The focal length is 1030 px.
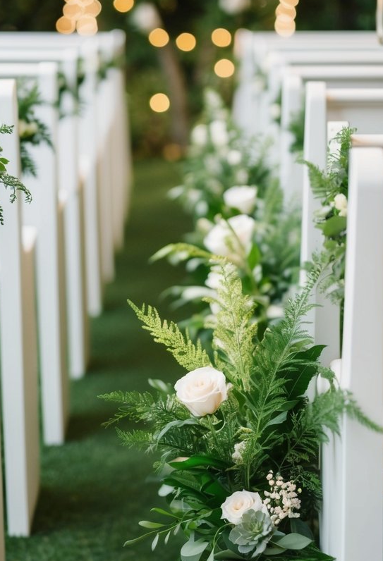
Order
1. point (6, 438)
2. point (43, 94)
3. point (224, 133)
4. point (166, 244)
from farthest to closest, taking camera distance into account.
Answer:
1. point (166, 244)
2. point (224, 133)
3. point (43, 94)
4. point (6, 438)

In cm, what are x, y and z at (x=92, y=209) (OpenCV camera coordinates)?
(-41, -29, 426)

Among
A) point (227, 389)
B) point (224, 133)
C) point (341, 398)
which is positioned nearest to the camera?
point (341, 398)

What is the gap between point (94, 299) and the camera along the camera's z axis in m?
4.30

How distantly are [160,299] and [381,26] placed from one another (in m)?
1.71

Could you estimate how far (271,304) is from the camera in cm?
243

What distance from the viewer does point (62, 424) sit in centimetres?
297

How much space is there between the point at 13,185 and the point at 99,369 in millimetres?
1921

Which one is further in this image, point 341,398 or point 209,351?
point 209,351

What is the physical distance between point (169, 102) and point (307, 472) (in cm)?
666

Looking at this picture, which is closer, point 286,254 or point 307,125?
point 307,125

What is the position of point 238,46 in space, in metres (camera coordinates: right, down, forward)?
(0.31, -1.56, 6.89)

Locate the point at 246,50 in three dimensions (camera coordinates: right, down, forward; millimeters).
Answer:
(300, -1257, 5652)

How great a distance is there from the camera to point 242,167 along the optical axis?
11.1 feet

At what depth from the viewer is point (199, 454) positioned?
165cm

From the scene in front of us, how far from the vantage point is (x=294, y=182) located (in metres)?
2.73

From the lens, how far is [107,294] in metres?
4.57

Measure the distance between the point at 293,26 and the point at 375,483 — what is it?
6.90 metres

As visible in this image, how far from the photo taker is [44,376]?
9.56ft

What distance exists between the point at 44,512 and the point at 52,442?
16.9 inches

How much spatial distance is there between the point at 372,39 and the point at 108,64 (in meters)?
1.20

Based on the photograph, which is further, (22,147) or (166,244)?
(166,244)

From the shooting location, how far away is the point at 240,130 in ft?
12.5
